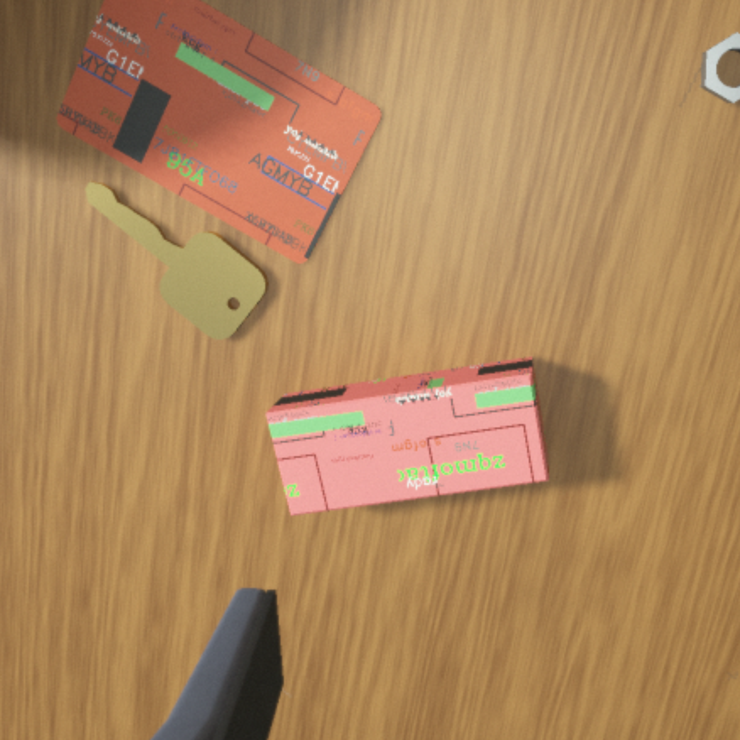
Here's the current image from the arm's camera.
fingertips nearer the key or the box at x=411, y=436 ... box
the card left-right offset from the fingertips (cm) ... 8.4 to the left
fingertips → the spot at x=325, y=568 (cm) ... 19.3
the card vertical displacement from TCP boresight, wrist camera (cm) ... 5.7 up
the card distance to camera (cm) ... 27.2
